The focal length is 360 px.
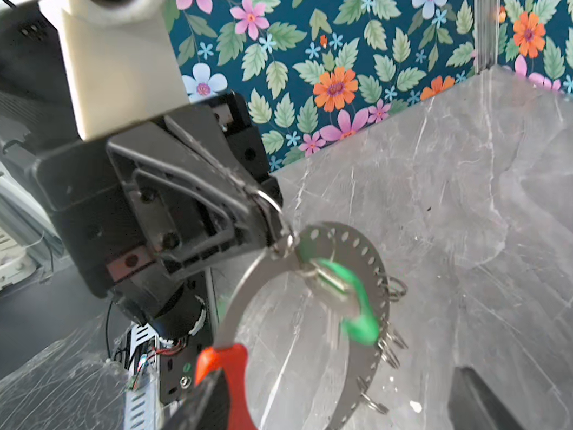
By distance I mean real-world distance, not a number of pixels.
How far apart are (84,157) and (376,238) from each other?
0.456 m

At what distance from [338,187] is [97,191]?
1.738ft

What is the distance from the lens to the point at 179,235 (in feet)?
0.546

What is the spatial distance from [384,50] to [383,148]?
22.6 centimetres

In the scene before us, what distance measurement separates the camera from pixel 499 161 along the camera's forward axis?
0.563 metres

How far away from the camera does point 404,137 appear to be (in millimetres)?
692

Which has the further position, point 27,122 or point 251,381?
point 251,381

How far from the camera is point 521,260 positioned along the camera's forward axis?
0.442 meters

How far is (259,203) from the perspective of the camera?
127 mm

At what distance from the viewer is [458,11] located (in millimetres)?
736

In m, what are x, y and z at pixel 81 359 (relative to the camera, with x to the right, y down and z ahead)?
(-0.283, 0.188, 0.588)

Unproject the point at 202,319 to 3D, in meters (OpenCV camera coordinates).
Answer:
(-0.113, 0.135, 0.553)

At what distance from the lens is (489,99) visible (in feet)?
2.233

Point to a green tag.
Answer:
(363, 328)

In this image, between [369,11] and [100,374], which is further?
[369,11]

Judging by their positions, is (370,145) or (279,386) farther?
(370,145)

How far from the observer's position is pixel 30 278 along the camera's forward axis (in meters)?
0.764

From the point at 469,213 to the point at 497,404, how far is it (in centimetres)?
50.1
